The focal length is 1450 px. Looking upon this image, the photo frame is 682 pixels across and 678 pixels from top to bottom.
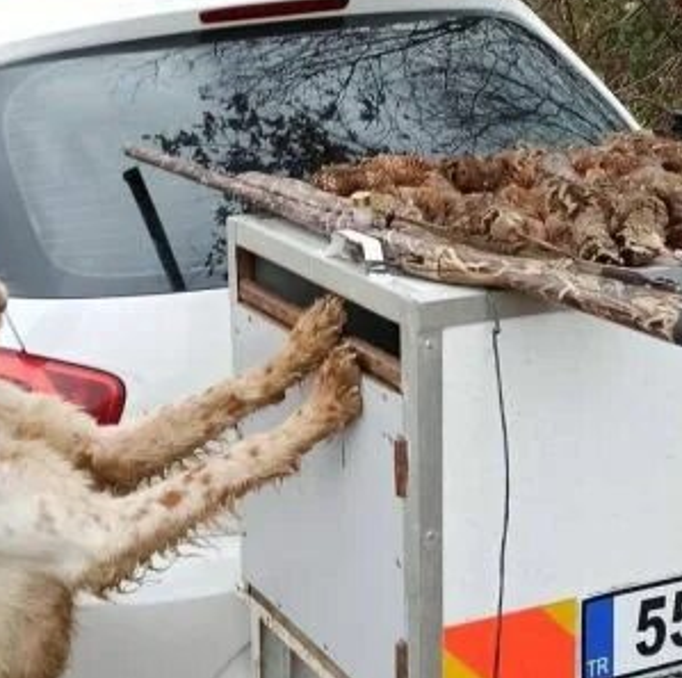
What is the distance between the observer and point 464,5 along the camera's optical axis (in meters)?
3.72

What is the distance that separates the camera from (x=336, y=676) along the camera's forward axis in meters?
2.59

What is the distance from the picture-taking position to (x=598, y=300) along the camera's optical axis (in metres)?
1.95

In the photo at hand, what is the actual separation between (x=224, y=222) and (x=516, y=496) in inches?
43.0

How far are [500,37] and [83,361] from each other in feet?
5.05

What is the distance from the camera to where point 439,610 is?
2245mm

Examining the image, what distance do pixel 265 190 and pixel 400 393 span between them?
569mm

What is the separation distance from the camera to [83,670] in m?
2.85

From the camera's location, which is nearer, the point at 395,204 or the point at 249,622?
the point at 395,204

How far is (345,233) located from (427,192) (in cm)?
26

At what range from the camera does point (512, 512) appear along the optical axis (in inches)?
88.6

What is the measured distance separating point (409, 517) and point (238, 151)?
1287 millimetres

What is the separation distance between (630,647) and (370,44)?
172 cm

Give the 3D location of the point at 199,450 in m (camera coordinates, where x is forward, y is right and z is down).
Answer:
(2.80, -0.27, 0.21)

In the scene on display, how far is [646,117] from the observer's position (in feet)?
19.4

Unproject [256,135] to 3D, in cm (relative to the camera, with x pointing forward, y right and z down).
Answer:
(332, -19, -47)

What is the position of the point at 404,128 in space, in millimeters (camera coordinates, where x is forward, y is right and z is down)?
(3474, 154, -507)

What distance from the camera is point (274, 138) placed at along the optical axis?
3.32 m

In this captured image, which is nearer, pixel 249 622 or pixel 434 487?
pixel 434 487

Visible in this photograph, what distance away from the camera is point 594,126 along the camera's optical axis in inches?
146
